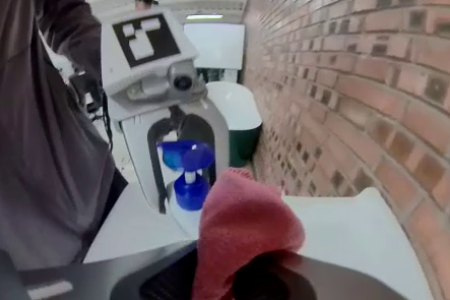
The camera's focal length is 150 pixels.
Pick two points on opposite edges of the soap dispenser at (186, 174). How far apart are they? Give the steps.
Actual span ≈ 5.6 cm
Opposite edges: (186, 140), (186, 210)
Span in the image = 210 − 140 = 70 px
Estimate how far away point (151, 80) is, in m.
0.12
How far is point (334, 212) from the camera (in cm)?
23.6
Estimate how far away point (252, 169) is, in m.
1.54
